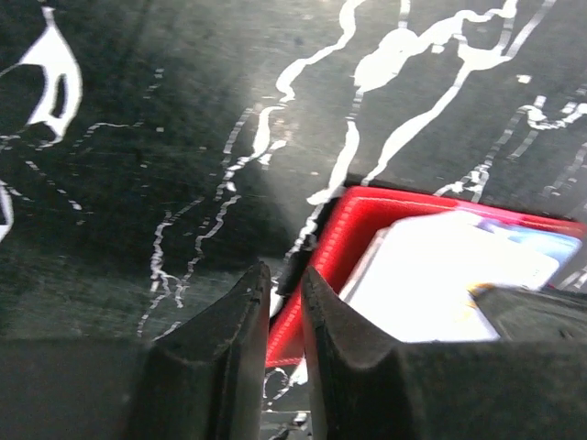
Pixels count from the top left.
proximity winner the spot at pixel (382,155) vs the spot at pixel (503,222): The spot at pixel (382,155).
depth to the spot at pixel (109,34): 9.1 cm.
closer to camera (the spot at pixel (50,230) vs the spot at pixel (78,332)): The spot at pixel (50,230).
the spot at pixel (1,240) range from camera: 11.3 cm.
dist the spot at pixel (77,44) to the spot at pixel (382,155): 9.6 cm.
viewer distance to the spot at pixel (77,44): 9.0 cm.
